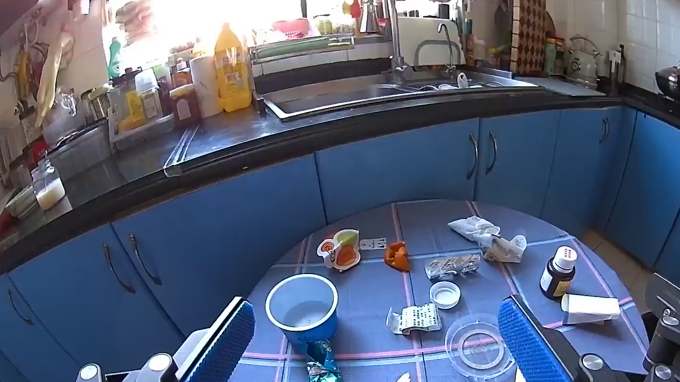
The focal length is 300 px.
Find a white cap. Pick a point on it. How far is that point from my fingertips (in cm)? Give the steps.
Where the fingertips would meet: pixel (375, 297), depth: about 13.1 cm
White cap: pixel (445, 294), depth: about 38.1 cm
Ahead = object depth - fingertip depth = 38.1 - 13.1 = 25.0 cm
Right of the fingertips: about 9.3 cm
Down from the fingertips: about 6.5 cm
Total distance = sqrt(ahead^2 + right^2 + down^2) = sqrt(25.0^2 + 9.3^2 + 6.5^2) = 27.5 cm
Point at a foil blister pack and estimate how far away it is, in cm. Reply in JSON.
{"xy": [451, 267], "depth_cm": 39.5}
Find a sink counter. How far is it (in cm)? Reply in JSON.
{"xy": [377, 99], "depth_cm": 55.1}
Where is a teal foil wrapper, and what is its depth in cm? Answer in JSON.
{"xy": [324, 380], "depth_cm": 27.2}
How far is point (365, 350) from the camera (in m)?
0.323
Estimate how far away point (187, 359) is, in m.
0.068
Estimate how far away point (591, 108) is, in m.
0.802
